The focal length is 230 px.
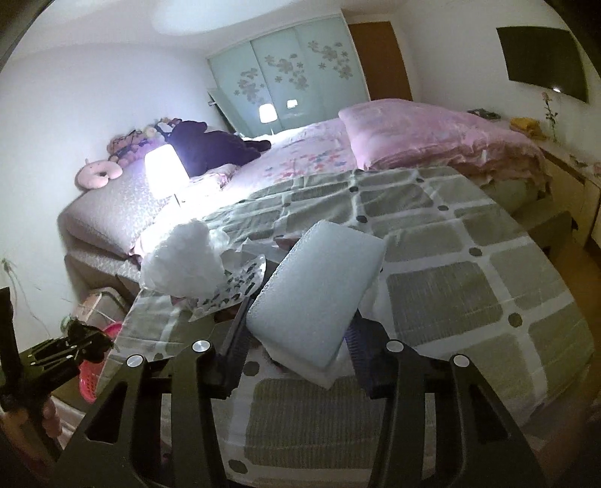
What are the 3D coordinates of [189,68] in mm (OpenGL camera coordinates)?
(-1482, 2421, -2184)

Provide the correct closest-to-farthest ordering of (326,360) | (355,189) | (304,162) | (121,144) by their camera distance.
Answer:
(326,360) < (355,189) < (304,162) < (121,144)

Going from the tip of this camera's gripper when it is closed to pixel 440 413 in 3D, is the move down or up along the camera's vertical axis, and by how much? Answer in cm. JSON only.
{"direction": "down", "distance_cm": 1.9}

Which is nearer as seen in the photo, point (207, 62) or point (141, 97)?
point (141, 97)

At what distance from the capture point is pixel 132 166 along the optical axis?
1.193 meters

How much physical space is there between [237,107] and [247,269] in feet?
12.388

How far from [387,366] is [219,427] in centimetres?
16.8

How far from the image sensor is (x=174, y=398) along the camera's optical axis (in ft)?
0.160

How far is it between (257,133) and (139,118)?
7.207ft

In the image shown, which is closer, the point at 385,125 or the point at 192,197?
the point at 385,125

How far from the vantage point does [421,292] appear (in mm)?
199

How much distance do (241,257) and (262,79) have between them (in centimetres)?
371.9

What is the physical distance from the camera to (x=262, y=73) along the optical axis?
2.809 metres

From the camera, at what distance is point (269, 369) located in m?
0.184

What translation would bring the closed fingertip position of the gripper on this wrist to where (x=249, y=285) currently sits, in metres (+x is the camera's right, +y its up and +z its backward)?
(-0.046, 0.001, -0.079)

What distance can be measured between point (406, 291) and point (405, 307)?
19mm

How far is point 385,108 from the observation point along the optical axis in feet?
4.221

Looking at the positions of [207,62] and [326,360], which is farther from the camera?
[207,62]

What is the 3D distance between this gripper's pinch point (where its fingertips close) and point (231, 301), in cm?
9.7

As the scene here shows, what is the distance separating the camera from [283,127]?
333.8 cm

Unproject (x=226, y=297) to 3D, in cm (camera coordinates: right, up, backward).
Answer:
(-7.0, -4.9, -21.2)

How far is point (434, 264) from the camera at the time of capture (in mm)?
218

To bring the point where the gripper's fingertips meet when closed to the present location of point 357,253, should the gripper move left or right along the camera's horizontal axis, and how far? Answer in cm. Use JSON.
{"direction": "right", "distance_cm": 2.9}

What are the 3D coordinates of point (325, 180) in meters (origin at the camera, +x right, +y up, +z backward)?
(0.057, 0.139, -0.472)

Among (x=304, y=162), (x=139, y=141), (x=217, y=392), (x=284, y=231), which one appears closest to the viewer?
(x=217, y=392)

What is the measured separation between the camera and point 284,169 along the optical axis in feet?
3.555

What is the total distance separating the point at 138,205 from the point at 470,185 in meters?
1.389
